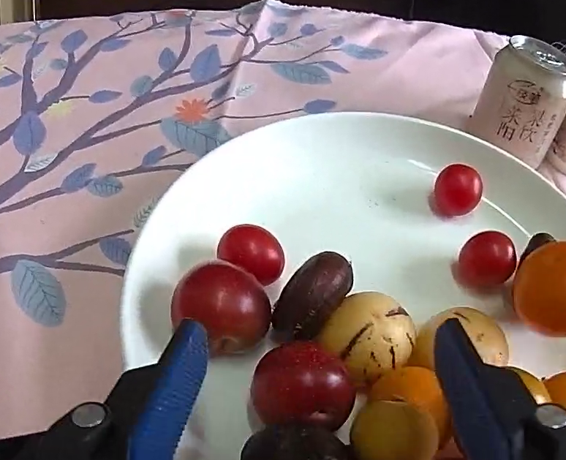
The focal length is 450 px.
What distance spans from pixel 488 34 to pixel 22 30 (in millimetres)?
534

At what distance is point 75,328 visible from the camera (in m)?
0.20

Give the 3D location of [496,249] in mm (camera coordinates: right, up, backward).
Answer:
(108, -11, -211)

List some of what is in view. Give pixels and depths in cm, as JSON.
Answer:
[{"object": "white plate", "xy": [348, 159], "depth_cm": 26.9}]

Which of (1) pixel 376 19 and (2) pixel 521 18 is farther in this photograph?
(2) pixel 521 18

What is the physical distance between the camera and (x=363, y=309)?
0.17 meters

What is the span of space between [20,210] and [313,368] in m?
0.20

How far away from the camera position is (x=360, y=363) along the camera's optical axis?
0.549ft

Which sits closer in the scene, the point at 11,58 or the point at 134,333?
the point at 134,333

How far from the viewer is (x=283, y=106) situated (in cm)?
32.4

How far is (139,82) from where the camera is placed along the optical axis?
338 millimetres

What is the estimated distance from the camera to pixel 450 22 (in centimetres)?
89.5

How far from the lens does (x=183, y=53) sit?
0.36 meters

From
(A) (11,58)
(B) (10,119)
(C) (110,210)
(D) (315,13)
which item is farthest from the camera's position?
(D) (315,13)

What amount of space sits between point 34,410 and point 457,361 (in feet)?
0.58

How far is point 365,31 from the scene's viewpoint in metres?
0.42

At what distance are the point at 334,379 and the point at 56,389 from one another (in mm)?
125

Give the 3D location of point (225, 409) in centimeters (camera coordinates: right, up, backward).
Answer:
(-2.4, -7.3, -17.4)
